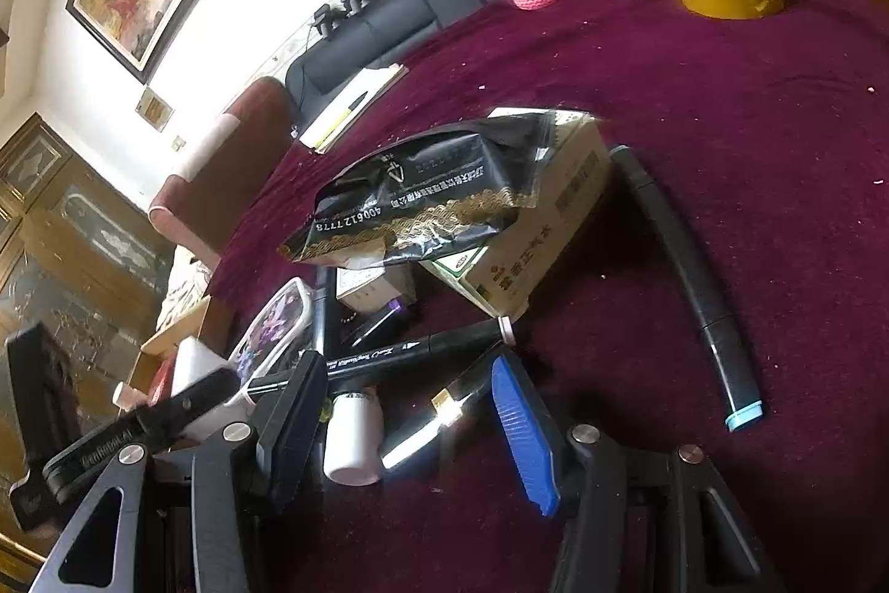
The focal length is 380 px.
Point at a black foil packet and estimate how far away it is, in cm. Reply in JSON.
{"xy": [431, 196], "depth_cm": 14.6}
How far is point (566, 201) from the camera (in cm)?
15.6
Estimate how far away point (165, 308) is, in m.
2.333
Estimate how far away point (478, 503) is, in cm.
12.4
